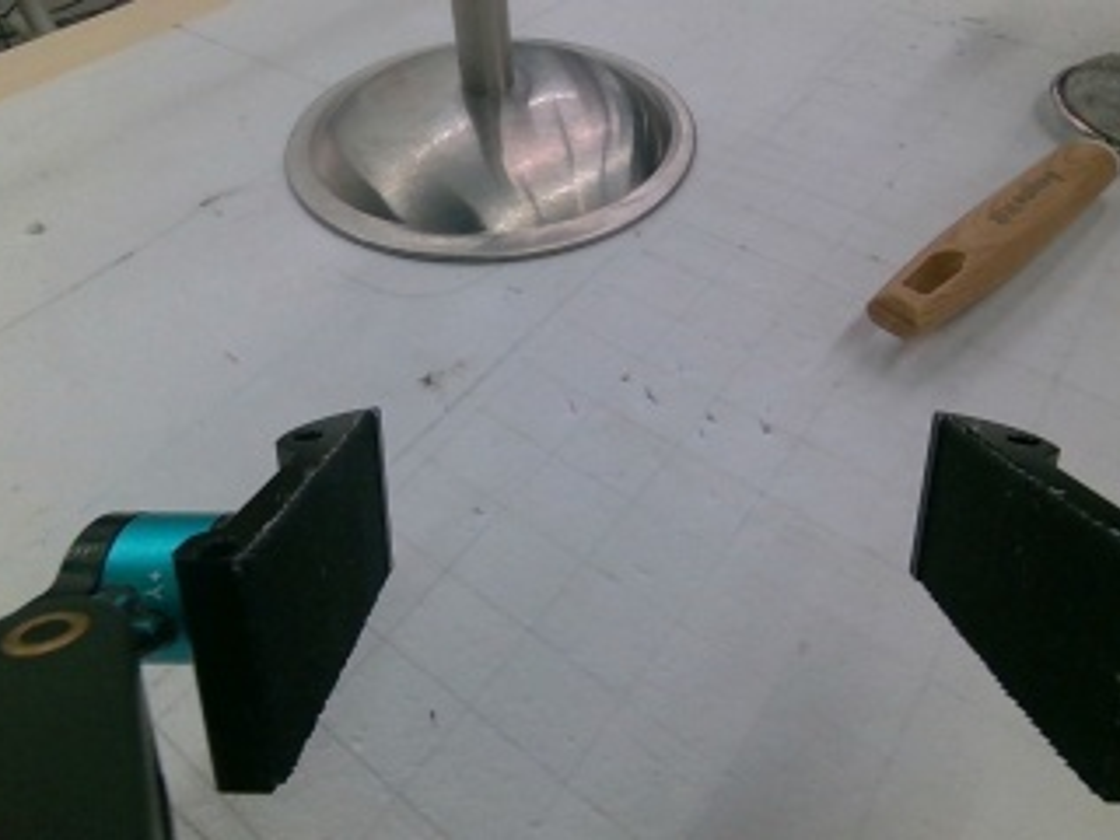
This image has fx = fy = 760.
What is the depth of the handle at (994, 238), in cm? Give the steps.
True size ≈ 2.0 cm
Endpoints: (974, 211), (1017, 267)
Size in the image = √((1017 - 974)² + (267 - 211)²) = 71 px
Distance = focal length · true size / size in the image = 760 · 2.0 / 71 = 21.4 cm
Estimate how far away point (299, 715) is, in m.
0.076
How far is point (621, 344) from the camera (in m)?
0.212
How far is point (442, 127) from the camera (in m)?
0.271
